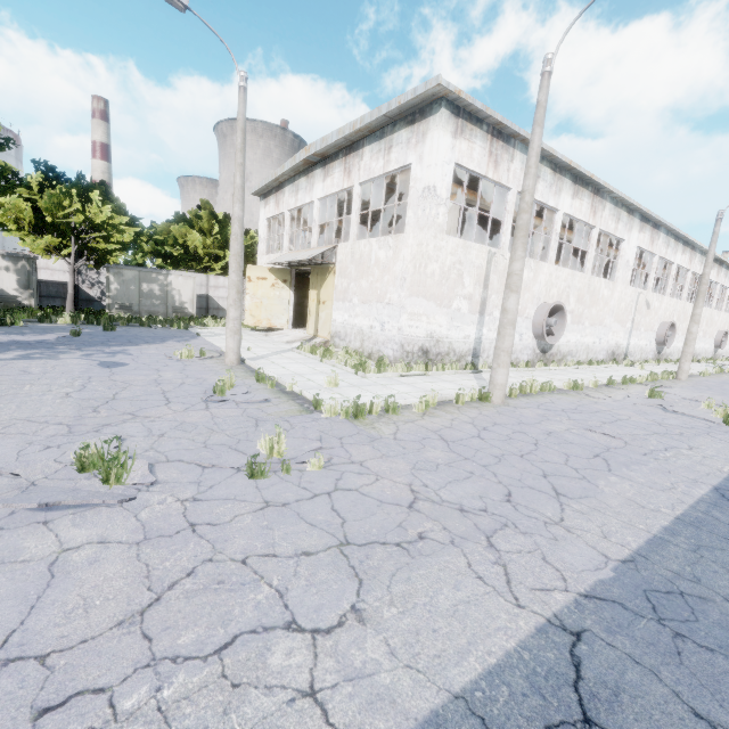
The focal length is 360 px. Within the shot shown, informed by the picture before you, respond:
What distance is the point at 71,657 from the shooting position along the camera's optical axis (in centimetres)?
233

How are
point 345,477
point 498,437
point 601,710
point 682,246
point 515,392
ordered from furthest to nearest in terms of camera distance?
point 682,246, point 515,392, point 498,437, point 345,477, point 601,710

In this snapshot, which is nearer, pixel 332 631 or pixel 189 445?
pixel 332 631

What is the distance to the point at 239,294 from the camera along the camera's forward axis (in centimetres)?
1203

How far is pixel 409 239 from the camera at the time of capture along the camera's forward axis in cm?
1430

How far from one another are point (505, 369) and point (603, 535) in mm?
6292

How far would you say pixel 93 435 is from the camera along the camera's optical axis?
5.68 meters

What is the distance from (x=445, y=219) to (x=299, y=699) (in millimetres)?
14428

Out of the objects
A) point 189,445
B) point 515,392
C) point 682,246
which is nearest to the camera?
point 189,445

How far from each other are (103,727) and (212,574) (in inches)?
45.6

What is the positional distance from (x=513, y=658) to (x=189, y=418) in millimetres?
6150

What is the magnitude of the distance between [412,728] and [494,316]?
16.3 metres

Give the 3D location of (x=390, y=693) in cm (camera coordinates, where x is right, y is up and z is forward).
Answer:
(16, -207, 230)

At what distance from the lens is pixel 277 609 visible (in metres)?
2.83

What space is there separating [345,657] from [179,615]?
1.27m

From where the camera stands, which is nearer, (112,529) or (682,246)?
(112,529)

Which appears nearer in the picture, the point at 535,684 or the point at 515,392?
the point at 535,684

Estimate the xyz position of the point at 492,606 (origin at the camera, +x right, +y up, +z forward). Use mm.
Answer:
(1078, -2036, 3066)

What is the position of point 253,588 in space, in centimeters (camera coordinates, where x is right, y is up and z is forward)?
(-92, -185, 302)

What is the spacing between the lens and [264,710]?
2135 millimetres

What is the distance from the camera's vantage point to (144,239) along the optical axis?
34.6 metres

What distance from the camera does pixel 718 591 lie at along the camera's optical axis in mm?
3512

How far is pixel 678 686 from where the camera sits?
252 centimetres
